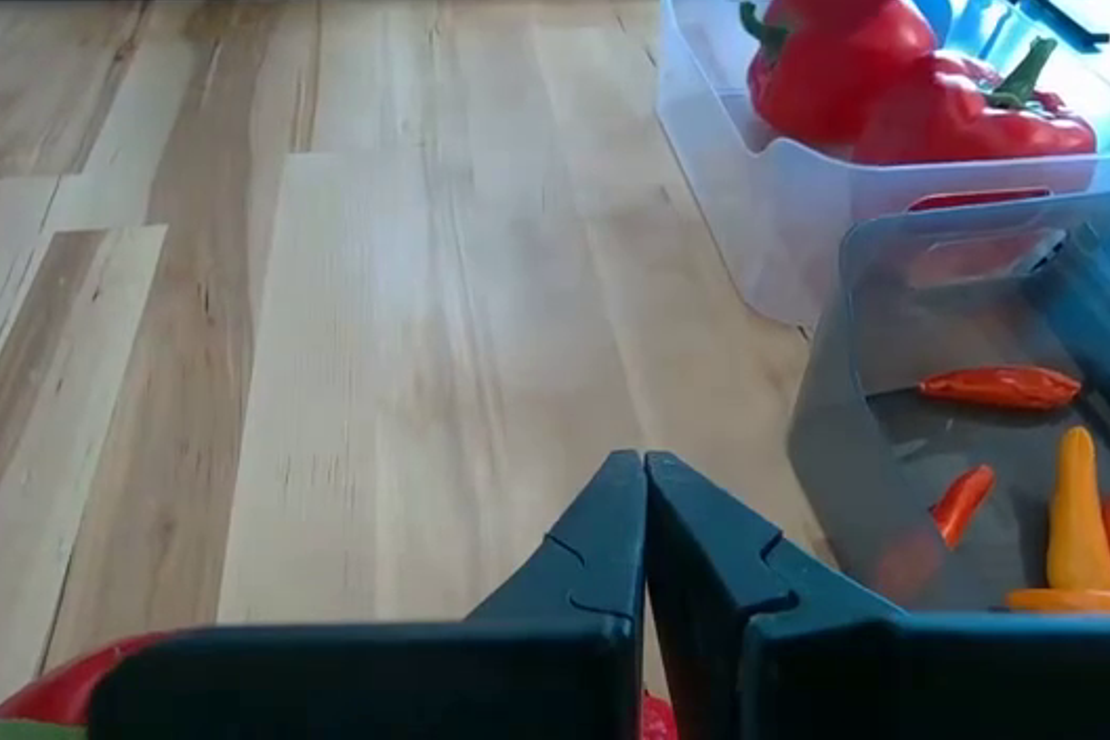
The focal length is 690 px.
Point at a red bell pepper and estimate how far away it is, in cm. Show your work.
Location: (820, 70)
Edges: (749, 74), (904, 69)
Span in the image = √((904 − 749)² + (74 − 69)²) = 155 px
Actual span ≈ 6.6 cm
Distance = focal length × actual span ÷ span in the image = 690 × 6.6 ÷ 155 = 29.4 cm
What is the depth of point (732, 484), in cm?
22.9
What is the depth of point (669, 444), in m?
0.238
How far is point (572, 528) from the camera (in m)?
0.076
